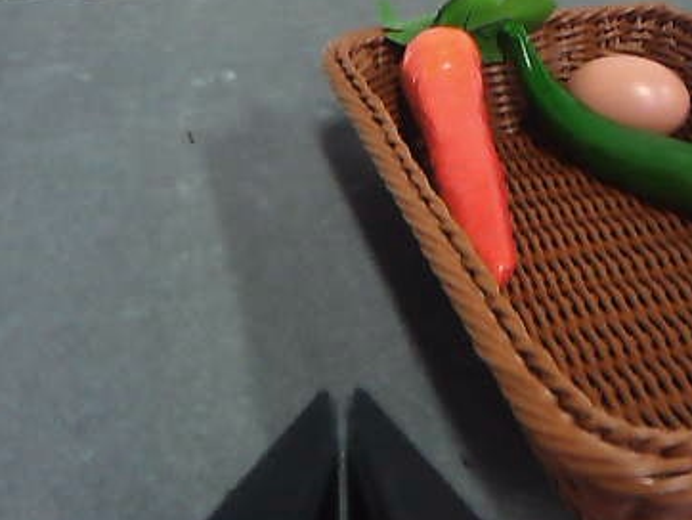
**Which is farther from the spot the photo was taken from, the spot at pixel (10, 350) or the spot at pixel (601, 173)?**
The spot at pixel (601, 173).

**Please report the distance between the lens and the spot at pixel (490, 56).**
17.1 in.

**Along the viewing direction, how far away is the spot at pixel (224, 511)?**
3.5 in.

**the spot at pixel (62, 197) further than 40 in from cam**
No.

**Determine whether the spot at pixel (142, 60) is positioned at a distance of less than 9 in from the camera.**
No.

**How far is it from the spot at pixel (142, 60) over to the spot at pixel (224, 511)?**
20.7 in.

